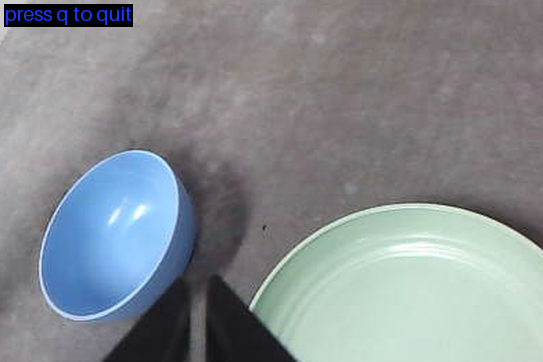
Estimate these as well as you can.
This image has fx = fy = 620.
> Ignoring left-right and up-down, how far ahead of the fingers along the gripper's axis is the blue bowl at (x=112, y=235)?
roughly 13.9 inches
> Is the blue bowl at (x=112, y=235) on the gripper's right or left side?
left
